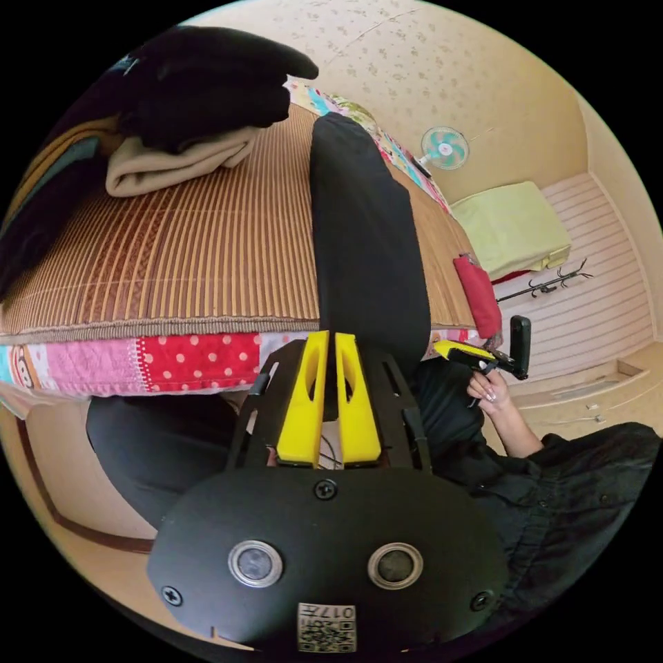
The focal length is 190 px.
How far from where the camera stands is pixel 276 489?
4.5cm

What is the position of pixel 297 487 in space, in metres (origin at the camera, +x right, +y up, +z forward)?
(-0.011, -0.042, 0.046)

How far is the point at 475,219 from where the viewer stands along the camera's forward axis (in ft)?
4.76

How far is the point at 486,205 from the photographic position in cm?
131.4

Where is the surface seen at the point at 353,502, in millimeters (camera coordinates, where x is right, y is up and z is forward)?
(5, -45, 43)

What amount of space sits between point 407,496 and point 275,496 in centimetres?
3.8

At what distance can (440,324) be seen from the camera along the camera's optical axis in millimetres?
382

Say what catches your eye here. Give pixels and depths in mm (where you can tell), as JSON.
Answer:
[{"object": "bed", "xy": [138, 359]}, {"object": "black pants", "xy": [359, 228]}, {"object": "red cloth", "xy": [478, 297], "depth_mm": 592}, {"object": "bamboo mat", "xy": [193, 255]}]

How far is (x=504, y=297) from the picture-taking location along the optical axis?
5.220 feet

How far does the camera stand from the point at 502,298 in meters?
1.61

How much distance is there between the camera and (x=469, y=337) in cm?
55.0

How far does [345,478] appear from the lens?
4.9cm
